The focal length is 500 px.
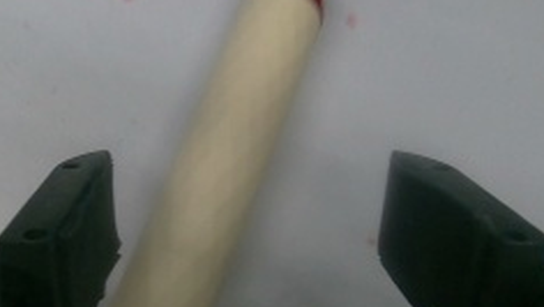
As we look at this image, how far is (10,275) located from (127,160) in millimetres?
66

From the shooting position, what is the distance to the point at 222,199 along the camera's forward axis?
4.65 inches

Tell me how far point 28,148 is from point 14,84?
0.067 ft

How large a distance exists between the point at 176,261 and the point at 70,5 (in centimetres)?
8.7

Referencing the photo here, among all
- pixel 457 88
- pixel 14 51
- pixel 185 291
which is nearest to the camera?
pixel 185 291

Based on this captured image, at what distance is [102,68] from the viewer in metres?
0.139

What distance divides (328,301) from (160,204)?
0.047m

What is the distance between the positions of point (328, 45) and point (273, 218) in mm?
59

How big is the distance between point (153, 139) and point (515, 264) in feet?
0.298

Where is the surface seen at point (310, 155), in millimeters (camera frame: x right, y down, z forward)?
(10, 1, 140)

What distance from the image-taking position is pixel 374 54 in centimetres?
16.0

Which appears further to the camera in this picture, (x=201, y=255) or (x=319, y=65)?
(x=319, y=65)

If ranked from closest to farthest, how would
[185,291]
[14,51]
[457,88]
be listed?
[185,291]
[14,51]
[457,88]

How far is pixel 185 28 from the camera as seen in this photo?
0.150 metres

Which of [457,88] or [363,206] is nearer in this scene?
[363,206]

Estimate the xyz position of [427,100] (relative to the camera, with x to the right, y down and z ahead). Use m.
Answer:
(0.046, -0.016, 0.157)

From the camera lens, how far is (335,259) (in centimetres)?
12.9

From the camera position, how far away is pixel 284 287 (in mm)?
123

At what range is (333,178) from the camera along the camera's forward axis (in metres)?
0.139

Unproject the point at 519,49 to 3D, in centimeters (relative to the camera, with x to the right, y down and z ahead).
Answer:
(7.8, -3.3, 17.2)

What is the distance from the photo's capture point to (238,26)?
139 mm

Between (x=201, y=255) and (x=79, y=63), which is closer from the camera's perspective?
(x=201, y=255)

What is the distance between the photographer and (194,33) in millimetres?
150
